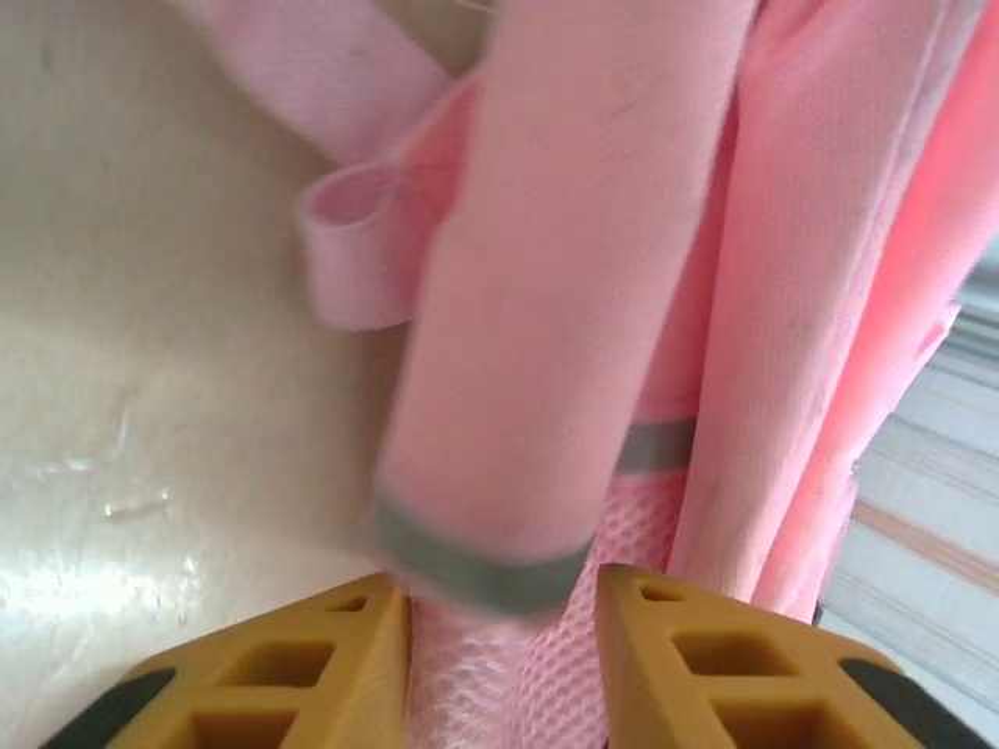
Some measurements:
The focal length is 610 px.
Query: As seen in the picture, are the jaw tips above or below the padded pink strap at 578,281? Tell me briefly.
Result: In the picture, the jaw tips are below the padded pink strap at 578,281.
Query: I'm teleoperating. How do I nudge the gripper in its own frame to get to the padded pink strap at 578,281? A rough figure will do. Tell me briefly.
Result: 1 centimetre right, 5 centimetres up and 0 centimetres back to reach the padded pink strap at 578,281.
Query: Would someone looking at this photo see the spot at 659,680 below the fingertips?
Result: Yes.
